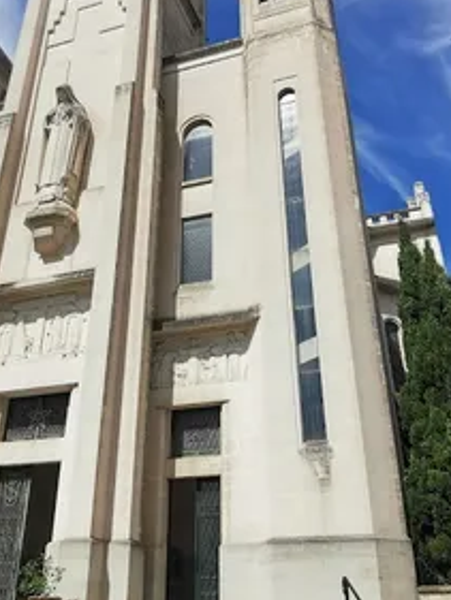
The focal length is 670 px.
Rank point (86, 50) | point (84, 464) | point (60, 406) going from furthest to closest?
point (86, 50)
point (60, 406)
point (84, 464)

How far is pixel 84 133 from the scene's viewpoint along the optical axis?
1550cm

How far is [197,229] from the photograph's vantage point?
1507 centimetres

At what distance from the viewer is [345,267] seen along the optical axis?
1244 centimetres

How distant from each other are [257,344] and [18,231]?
21.0 feet

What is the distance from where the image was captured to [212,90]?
16270 mm

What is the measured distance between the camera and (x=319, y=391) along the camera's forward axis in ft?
39.2

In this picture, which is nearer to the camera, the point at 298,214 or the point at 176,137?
the point at 298,214

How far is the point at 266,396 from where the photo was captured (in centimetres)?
1243

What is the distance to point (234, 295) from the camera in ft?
45.3

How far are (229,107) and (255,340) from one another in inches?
239

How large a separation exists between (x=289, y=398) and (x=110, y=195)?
563 centimetres

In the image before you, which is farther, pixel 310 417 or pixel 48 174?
pixel 48 174

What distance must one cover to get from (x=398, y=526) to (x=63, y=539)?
5384 mm

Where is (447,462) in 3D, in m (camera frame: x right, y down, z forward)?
(3.83, 2.75, 12.23)

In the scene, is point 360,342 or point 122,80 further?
point 122,80

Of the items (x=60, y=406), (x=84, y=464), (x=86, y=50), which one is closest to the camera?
(x=84, y=464)

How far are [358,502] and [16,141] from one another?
11.5m

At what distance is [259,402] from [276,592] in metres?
3.11

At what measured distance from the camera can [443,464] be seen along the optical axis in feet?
40.2

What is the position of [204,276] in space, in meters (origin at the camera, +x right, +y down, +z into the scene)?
(-0.47, -0.55, 14.55)

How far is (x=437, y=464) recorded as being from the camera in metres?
12.3

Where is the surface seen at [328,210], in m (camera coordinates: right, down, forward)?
(1.97, -1.77, 12.96)
